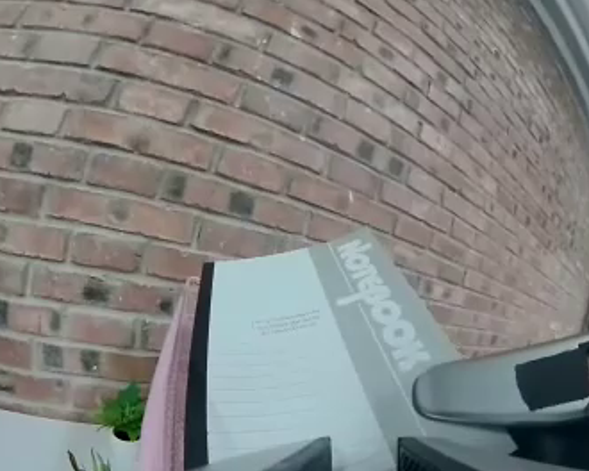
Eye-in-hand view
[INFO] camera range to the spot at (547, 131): 81.2 centimeters
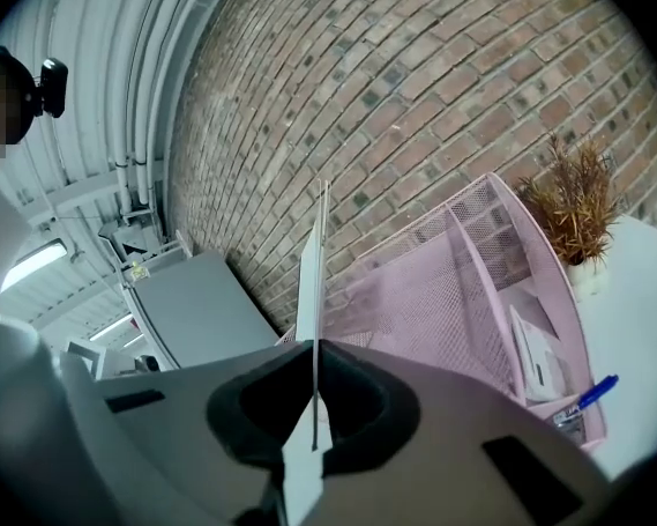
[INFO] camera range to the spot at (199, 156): 73.5 centimeters
